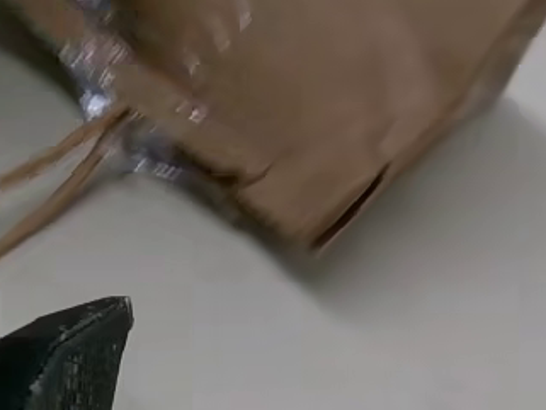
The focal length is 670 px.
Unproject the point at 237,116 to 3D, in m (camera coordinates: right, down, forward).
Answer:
(-0.009, -0.024, 0.183)

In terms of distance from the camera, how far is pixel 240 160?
0.582 feet

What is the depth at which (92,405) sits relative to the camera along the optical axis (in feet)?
0.277

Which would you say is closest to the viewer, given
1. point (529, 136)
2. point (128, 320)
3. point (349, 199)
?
point (128, 320)

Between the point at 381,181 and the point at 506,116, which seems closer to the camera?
the point at 381,181

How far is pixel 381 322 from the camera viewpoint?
0.585ft

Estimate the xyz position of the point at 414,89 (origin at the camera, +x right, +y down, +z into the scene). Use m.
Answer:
(0.037, -0.030, 0.175)

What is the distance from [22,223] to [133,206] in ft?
0.100

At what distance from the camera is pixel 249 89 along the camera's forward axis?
0.600 feet

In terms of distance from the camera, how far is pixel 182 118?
0.593 ft

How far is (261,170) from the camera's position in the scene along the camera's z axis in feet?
0.577

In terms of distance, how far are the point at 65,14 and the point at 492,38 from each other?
11.0cm

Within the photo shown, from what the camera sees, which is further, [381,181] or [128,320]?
[381,181]

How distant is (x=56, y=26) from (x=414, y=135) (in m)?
0.096

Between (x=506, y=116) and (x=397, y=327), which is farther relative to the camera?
(x=506, y=116)

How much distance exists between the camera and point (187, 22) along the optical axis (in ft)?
0.613

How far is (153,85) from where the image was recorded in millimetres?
183

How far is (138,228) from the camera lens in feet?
0.604

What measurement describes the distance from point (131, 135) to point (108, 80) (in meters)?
0.017

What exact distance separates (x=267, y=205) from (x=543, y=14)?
0.326 ft

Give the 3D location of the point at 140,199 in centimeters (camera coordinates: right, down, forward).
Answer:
(-3.7, -0.1, 19.1)

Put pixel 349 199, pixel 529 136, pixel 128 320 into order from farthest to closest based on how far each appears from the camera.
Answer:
pixel 529 136 > pixel 349 199 > pixel 128 320

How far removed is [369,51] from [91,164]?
0.081m
